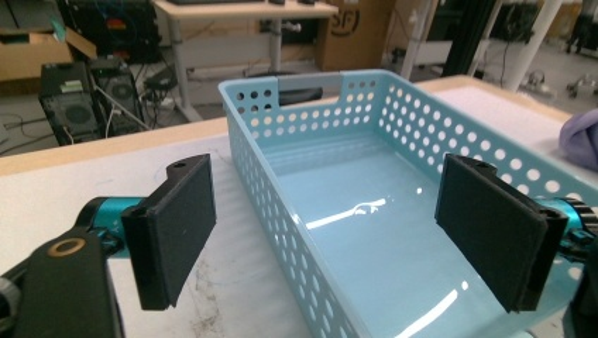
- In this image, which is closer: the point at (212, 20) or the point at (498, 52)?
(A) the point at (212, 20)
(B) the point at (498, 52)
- A
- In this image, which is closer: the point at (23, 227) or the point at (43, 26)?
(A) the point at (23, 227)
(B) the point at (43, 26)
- A
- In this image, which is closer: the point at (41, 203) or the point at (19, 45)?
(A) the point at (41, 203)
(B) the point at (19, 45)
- A
